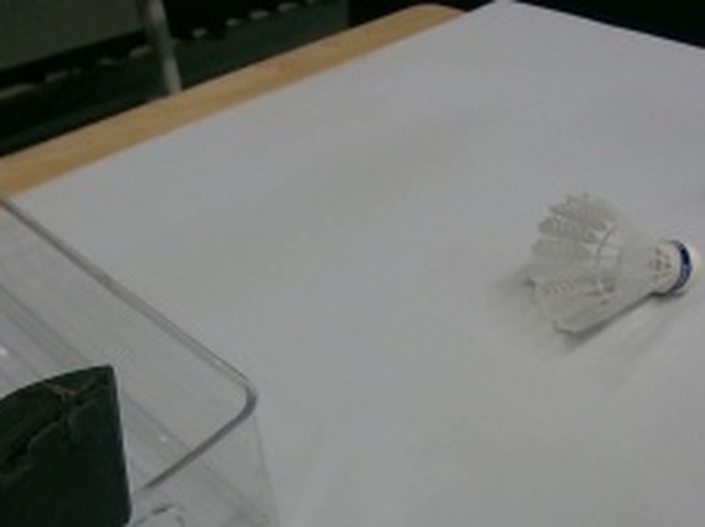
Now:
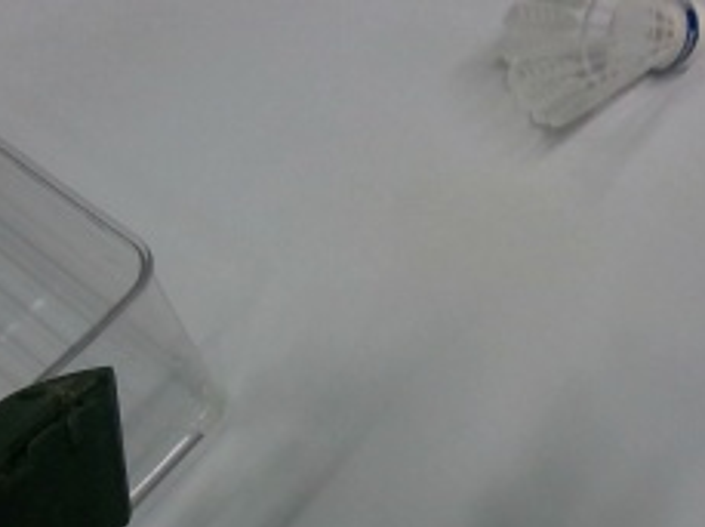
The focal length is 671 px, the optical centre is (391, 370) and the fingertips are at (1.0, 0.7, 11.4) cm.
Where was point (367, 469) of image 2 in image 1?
out of view
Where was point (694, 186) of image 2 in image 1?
[696, 385]
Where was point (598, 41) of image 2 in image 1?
[609, 269]
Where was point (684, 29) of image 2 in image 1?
[679, 263]
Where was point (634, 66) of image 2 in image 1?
[639, 289]
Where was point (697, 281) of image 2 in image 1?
[702, 464]
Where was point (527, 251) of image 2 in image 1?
[552, 431]
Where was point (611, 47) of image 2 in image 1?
[619, 274]
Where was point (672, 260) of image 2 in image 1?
[680, 445]
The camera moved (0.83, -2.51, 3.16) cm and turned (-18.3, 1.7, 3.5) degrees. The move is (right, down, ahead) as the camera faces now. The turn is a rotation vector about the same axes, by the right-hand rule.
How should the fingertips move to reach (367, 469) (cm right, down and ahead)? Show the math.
Same point in image 1: out of view, so can't triangulate
Depth by eye ≈ 20.6 cm
Right of the camera = (x - centre x) × depth / focal length = (367 - 391) × 20.6 / 671 = -0.7 cm
Down from the camera = (y - centre y) × depth / focal length = (469 - 370) × 20.6 / 671 = 3.0 cm
From the fingertips = (right, down, depth) - fingertips = (-0.7, 3.0, 20.6) - (1.0, 0.7, 11.4) = (-1.7, 2.3, 9.2) cm
Between the fingers? no
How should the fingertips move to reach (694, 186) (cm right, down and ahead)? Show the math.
Same point in image 1: (696, 385)
Lens distortion: small
With the camera's turn undone = (696, 385) rotated by (18.3, -1.7, -3.5) degrees = (680, 147)
Shift in y = 147 - 186 = -39 px
Pixels from centre = 147 - 370 = -223 px
Depth = (focal length × move down - pixels from centre × move ahead) / shift = (671 × (-2.51) - (-223) × 3.16) / (-39) = (-1684.21 - (-704.68)) / (-39) = -979.53 / (-39) = 25.1 cm
Right of the camera = (x - centre x) × depth / focal length = (694 - 391) × 25.1 / 671 = 11.3 cm
Down from the camera = (y - centre y) × depth / focal length = (186 - 370) × 25.1 / 671 = -6.9 cm
From the fingertips = (right, down, depth) - fingertips = (11.3, -6.9, 25.1) - (1.0, 0.7, 11.4) = (10.3, -7.6, 13.7) cm
Between the fingers? no
